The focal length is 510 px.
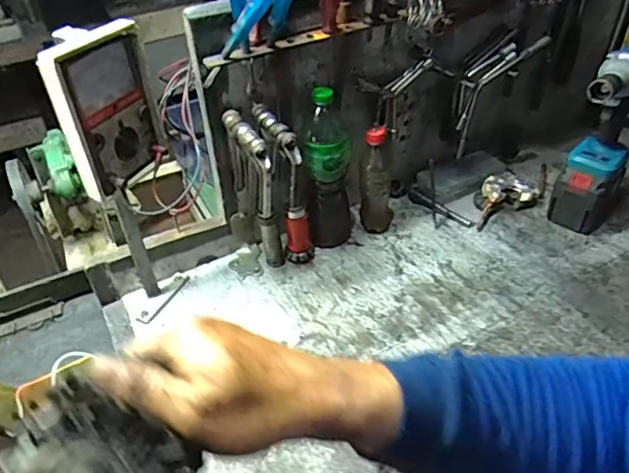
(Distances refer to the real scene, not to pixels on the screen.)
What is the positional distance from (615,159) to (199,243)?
0.675 metres

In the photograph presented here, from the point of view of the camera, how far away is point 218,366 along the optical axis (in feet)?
0.904

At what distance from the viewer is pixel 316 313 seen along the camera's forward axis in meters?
0.770

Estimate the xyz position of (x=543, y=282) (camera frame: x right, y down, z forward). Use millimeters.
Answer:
(348, 70, 793)

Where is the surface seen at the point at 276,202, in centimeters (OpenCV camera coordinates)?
(-6.0, -5.3, 78.9)

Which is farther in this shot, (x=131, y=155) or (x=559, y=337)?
(x=559, y=337)

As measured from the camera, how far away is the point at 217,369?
0.274 meters

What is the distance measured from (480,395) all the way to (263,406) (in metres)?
0.139

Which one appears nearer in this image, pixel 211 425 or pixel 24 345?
pixel 211 425

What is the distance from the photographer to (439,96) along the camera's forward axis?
86.5 cm

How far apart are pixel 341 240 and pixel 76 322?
1.493ft

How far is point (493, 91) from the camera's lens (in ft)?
3.155

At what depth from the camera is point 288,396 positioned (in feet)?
0.928

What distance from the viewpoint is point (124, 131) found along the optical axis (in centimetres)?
60.4

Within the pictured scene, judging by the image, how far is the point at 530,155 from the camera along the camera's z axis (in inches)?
41.69

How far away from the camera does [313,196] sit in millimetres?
811

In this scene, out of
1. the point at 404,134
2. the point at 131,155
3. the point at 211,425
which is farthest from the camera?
the point at 404,134

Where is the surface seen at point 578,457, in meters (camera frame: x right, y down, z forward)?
(0.161, 0.135, 0.321)

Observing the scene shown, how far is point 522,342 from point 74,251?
2.805ft

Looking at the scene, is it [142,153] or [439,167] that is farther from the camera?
[439,167]

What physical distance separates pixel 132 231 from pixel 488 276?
0.541m

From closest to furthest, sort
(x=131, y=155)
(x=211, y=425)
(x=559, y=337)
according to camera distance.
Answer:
(x=211, y=425) → (x=131, y=155) → (x=559, y=337)

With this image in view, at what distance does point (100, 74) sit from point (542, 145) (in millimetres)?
886
